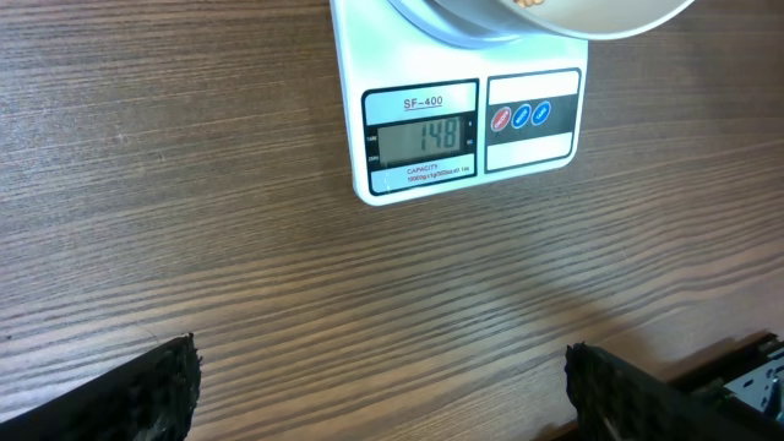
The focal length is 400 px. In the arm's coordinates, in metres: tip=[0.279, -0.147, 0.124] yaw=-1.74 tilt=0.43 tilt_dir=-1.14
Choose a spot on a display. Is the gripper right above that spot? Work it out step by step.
Display: at (412, 141)
Going straight down, the gripper lands at: (304, 230)
Gap right in the image ~ 0.056 m
Gap up in the image ~ 0.049 m
Image right, in the arm's axes = (cos(yaw), sin(yaw)) = (cos(-1.74), sin(-1.74)) = (-0.168, -0.986)
Image up, in the arm's axes = (-sin(yaw), cos(yaw)) = (0.986, -0.168)
Move = gap right * image right + gap up * image up = 0.056 * (-0.168, -0.986) + 0.049 * (0.986, -0.168) = (0.039, -0.063) m
New position = tip + move = (0.279, -0.147) + (0.039, -0.063) = (0.318, -0.210) m
Distance to move = sqrt(0.039**2 + (-0.063)**2) = 0.074 m
Lined up (within 0.02 m)? 0.074 >= 0.02, so no
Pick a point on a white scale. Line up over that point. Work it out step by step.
White scale: at (463, 92)
Going straight down, the gripper lands at: (304, 230)
Gap right in the image ~ 0.084 m
Gap up in the image ~ 0.075 m
Image right, in the arm's axes = (cos(yaw), sin(yaw)) = (cos(-1.74), sin(-1.74)) = (-0.168, -0.986)
Image up, in the arm's axes = (-sin(yaw), cos(yaw)) = (0.986, -0.168)
Move = gap right * image right + gap up * image up = 0.084 * (-0.168, -0.986) + 0.075 * (0.986, -0.168) = (0.060, -0.095) m
New position = tip + move = (0.279, -0.147) + (0.060, -0.095) = (0.339, -0.242) m
Distance to move = sqrt(0.060**2 + (-0.095)**2) = 0.112 m
Lined up already (within 0.02 m)? 0.112 >= 0.02, so no
